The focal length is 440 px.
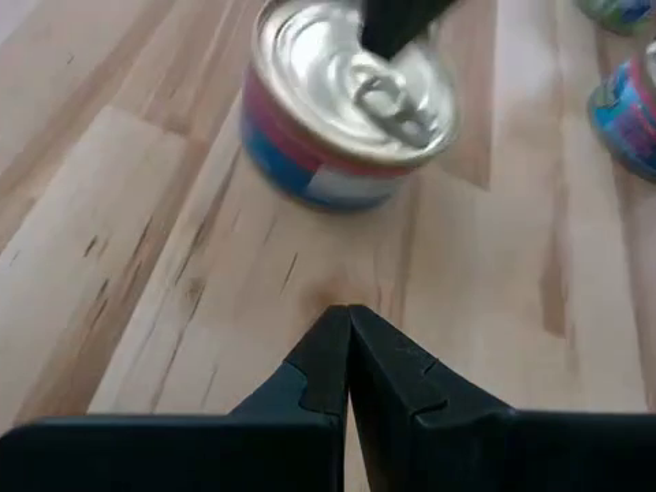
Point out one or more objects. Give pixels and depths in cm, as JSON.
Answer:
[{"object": "gold-lidded tin", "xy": [347, 101], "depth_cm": 15.6}]

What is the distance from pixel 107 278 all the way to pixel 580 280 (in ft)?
0.704

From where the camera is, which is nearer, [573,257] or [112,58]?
[112,58]

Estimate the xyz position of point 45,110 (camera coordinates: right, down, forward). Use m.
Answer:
(-0.105, -0.050, 0.159)

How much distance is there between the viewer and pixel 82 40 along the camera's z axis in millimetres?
178

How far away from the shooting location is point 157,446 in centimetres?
3.4

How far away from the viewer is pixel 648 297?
23.8 cm

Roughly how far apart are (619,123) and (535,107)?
0.051 meters

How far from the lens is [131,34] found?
0.618 feet

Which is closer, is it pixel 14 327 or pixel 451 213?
pixel 14 327

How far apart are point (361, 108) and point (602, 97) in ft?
0.694

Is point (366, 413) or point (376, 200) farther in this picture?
point (376, 200)

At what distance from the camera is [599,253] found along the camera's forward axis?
0.782ft

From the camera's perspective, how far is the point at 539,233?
0.748 feet

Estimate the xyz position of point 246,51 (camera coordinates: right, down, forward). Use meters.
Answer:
(-0.039, -0.092, 0.209)

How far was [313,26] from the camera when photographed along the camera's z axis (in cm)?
16.3

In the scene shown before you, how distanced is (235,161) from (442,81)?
0.290 feet

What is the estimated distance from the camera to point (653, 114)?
26.0 centimetres
